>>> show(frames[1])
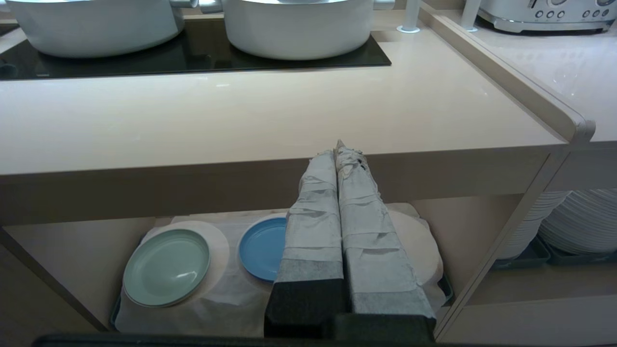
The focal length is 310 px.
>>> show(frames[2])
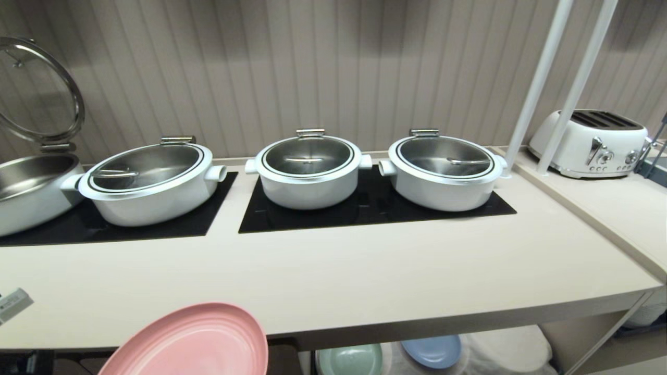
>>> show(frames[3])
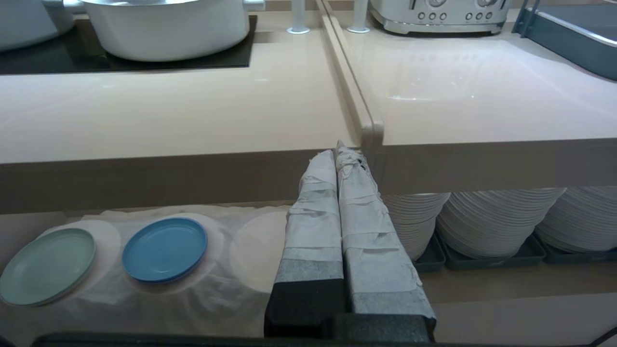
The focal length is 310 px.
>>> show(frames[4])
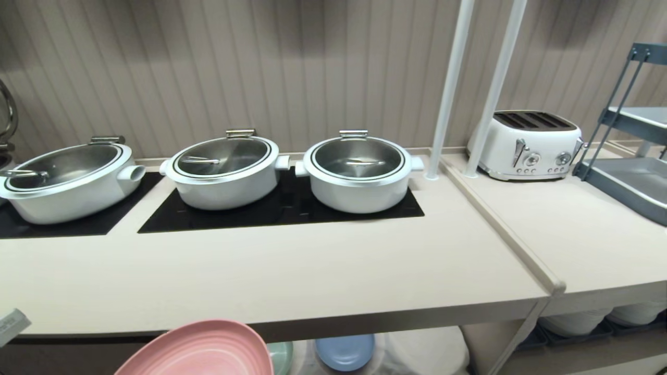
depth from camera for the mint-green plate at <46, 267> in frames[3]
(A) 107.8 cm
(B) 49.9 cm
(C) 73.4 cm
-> (C) 73.4 cm
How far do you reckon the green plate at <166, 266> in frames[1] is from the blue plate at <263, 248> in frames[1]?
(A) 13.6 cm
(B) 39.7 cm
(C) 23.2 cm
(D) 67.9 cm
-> (C) 23.2 cm
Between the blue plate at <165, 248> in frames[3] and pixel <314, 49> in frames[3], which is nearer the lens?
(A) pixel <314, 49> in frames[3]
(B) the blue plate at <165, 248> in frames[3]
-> (A) pixel <314, 49> in frames[3]
